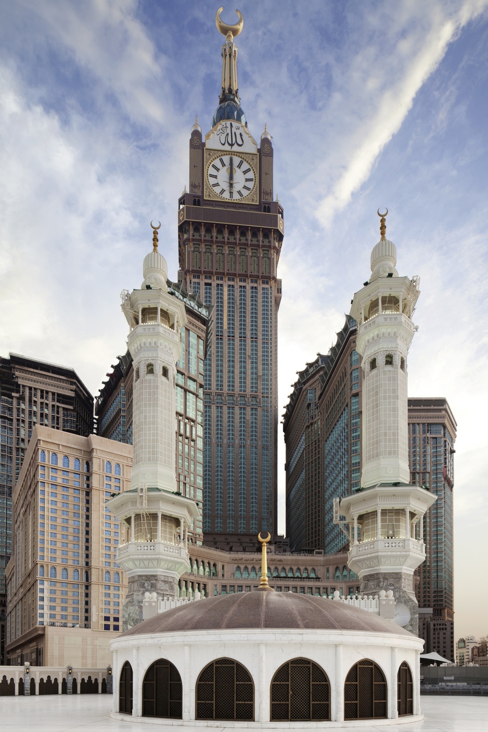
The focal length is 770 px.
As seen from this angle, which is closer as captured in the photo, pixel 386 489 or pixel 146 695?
pixel 146 695

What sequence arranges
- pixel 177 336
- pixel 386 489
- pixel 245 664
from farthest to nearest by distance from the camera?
pixel 177 336 > pixel 386 489 > pixel 245 664

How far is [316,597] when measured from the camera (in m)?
37.3

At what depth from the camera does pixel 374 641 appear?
32.7 meters

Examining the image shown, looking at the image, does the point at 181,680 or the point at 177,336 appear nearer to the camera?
the point at 181,680

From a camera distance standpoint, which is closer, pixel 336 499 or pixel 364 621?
pixel 364 621

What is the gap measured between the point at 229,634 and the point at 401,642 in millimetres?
8312

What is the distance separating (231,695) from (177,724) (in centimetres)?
245

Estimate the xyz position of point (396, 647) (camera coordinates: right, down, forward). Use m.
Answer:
(6.69, 12.33, 33.84)

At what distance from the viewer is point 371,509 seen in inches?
2392

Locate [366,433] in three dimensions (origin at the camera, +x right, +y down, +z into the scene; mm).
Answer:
(10295, 5707, 65188)

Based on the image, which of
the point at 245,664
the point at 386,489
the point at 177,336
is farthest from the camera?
the point at 177,336

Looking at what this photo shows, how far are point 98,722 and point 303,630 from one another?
33.7ft

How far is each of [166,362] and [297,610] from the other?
38.3 m

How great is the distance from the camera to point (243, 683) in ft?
102

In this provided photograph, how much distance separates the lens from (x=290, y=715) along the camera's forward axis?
3084 cm

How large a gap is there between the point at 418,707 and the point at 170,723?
12362mm

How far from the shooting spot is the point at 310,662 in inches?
1236

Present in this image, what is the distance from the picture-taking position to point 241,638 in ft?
102

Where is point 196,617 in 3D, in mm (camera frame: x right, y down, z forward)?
(-2046, 10918, 33562)

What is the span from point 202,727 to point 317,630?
19.2 feet

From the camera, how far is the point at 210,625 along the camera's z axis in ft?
106

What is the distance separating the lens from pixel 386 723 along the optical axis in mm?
32375
